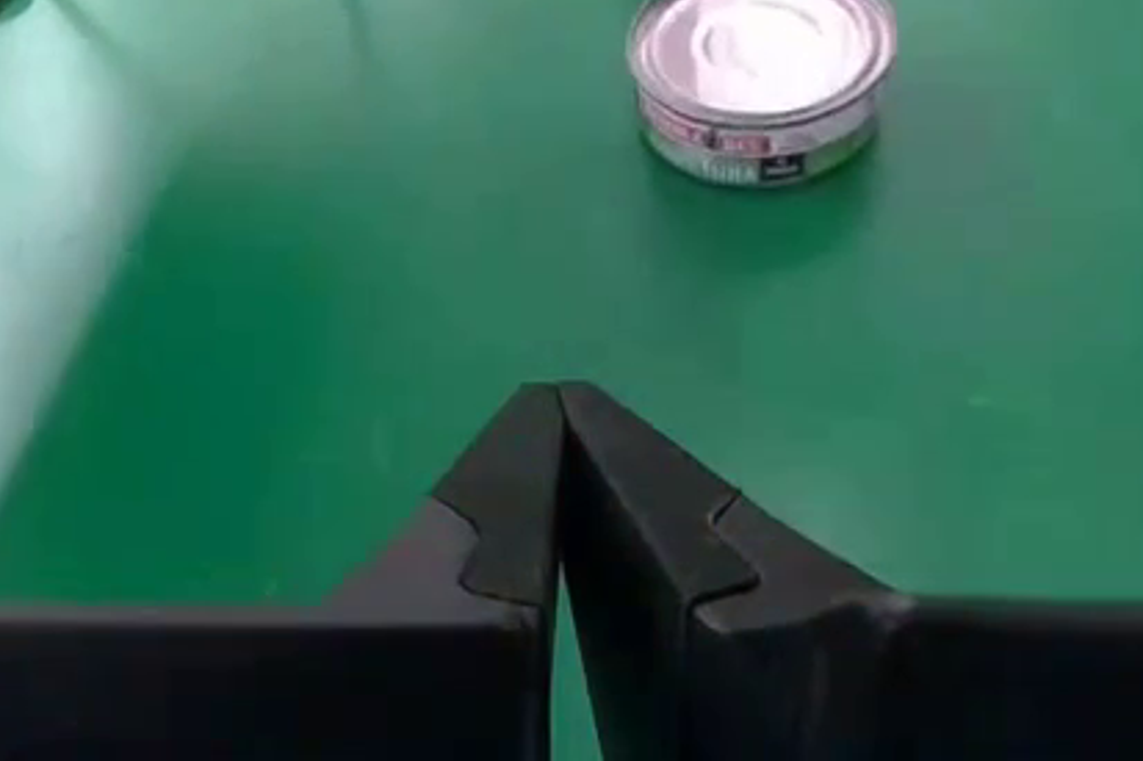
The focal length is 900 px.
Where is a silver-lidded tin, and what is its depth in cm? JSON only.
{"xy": [762, 40], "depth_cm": 30.2}
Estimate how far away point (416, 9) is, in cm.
41.1
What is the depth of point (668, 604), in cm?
6.2
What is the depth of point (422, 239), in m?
0.322
